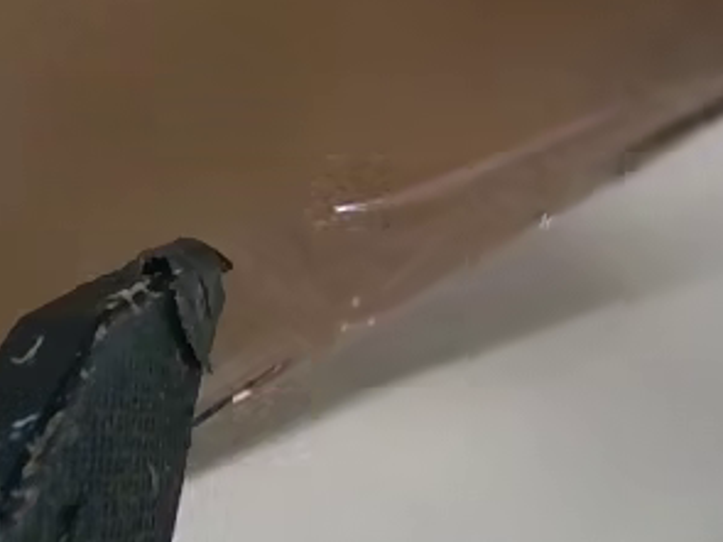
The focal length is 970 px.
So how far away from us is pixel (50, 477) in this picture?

It's 6.8 cm away.

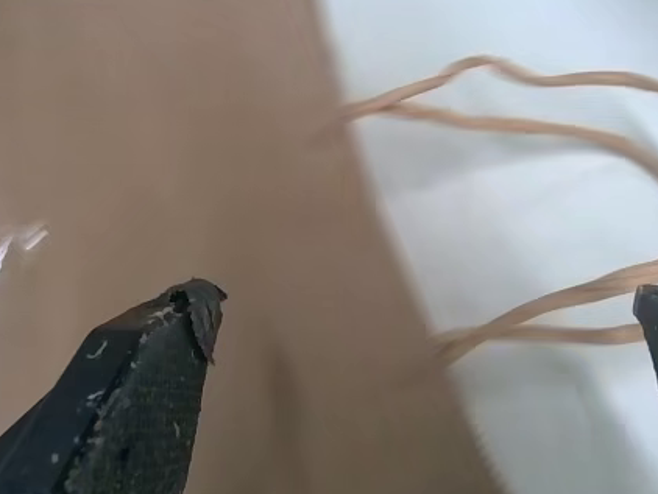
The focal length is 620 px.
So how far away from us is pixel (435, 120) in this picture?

It's 19.1 cm away.

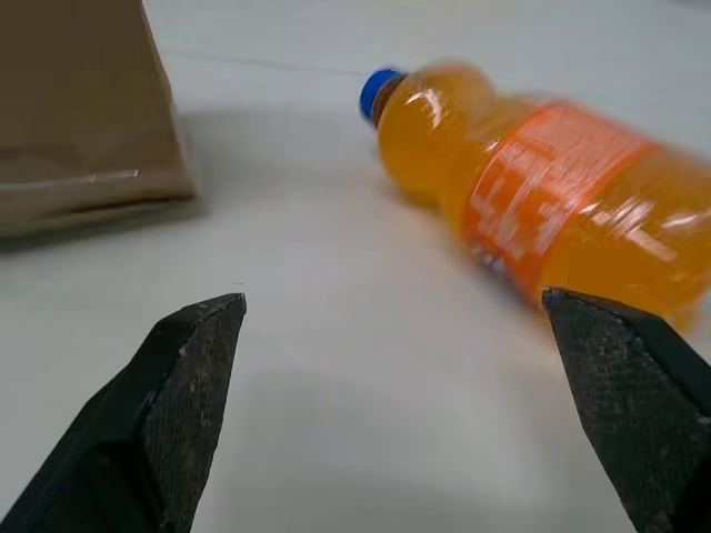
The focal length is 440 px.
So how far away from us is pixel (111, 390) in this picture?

It's 6.4 cm away.

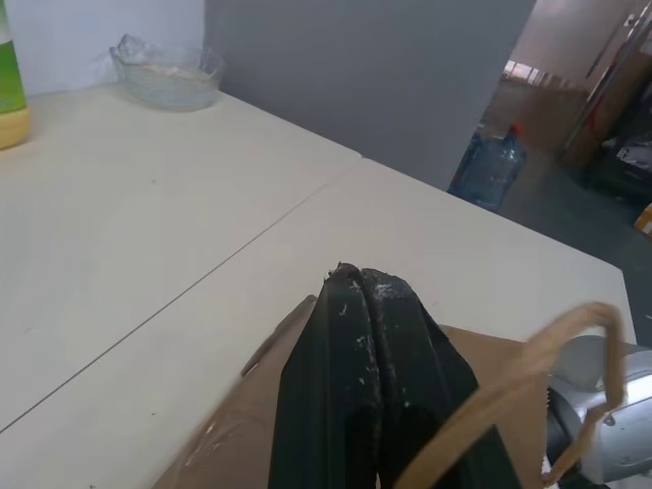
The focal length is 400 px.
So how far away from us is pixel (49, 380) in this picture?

It's 24.5 cm away.

